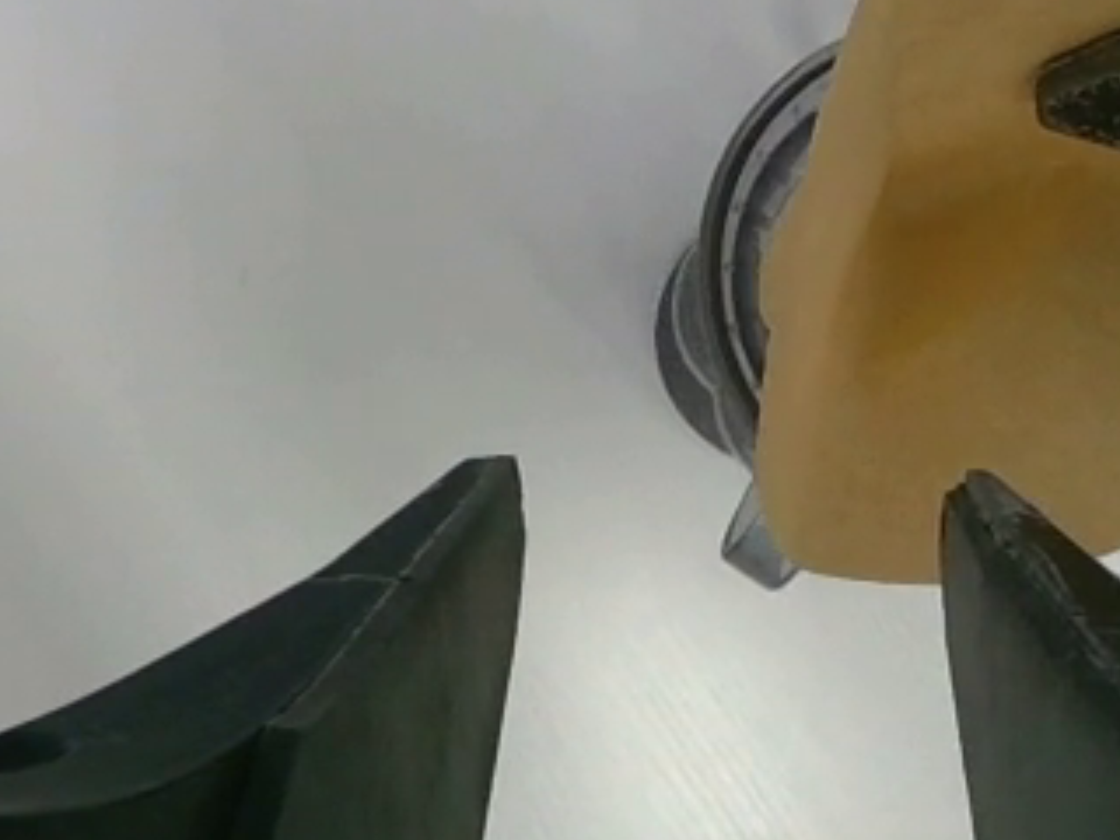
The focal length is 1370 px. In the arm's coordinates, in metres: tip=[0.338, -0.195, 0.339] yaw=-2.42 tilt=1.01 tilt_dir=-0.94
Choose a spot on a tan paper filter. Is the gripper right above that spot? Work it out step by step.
Tan paper filter: at (1002, 295)
Where the gripper would land: (609, 512)
Offset right in the image ≈ 0.052 m
Offset up in the image ≈ 0.034 m
Image right, in the arm's axes = (cos(yaw), sin(yaw)) = (cos(-2.42), sin(-2.42)) = (-0.751, -0.661)
Image up, in the arm's axes = (-sin(yaw), cos(yaw)) = (0.661, -0.751)
Move = offset right × image right + offset up × image up = 0.052 × (-0.751, -0.661) + 0.034 × (0.661, -0.751) = (-0.017, -0.060) m
Target = tip + move = (0.338, -0.195) + (-0.017, -0.060) = (0.321, -0.255) m
Length of the move = √((-0.017)² + (-0.060)²) = 0.062 m
Lined up (within 0.02 m)? 0.062 ≥ 0.02, so no
